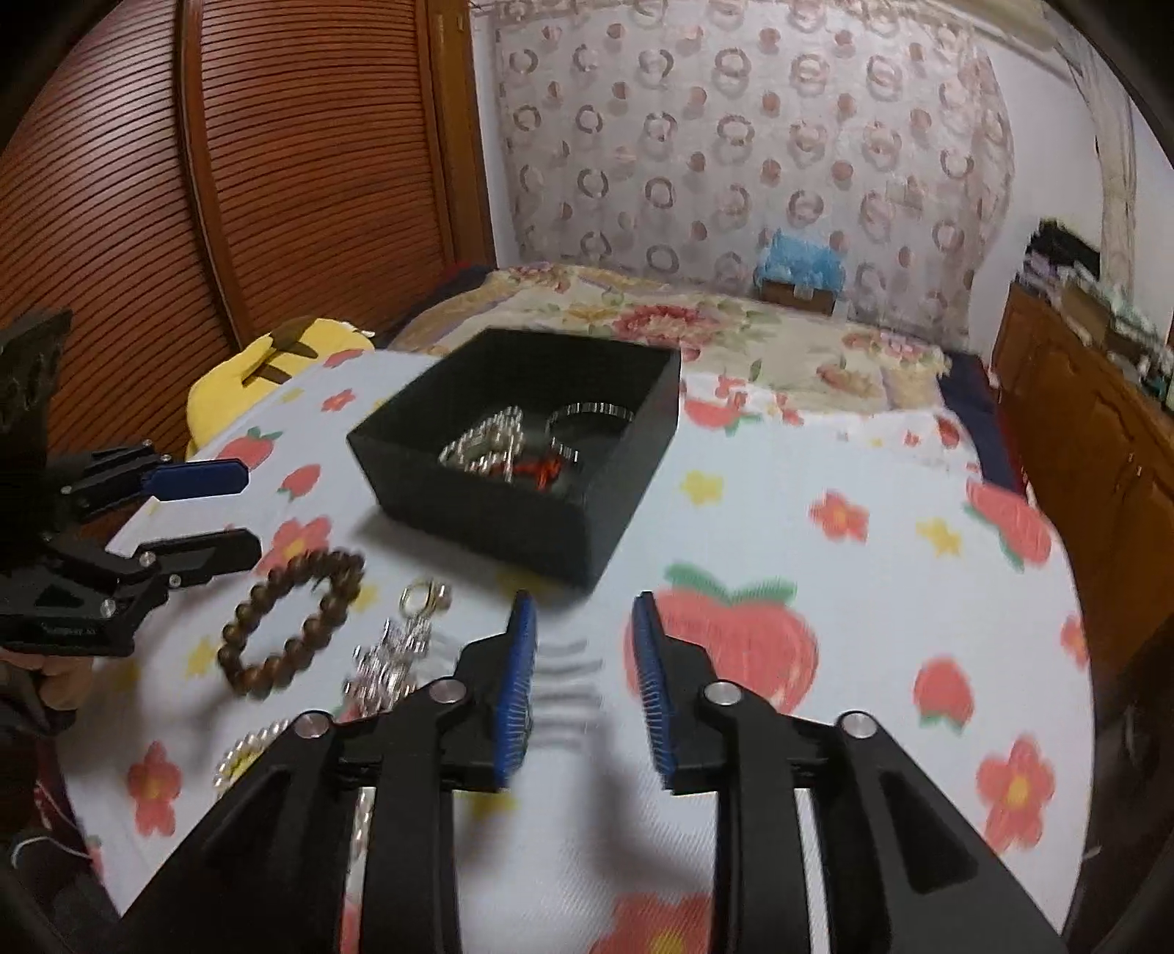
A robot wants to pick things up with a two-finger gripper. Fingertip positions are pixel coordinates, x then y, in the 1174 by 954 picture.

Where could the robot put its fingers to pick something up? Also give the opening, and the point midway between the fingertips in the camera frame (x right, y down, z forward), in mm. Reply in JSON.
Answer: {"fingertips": [[261, 581], [331, 662]], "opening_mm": 80, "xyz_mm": [-146, 61, 185]}

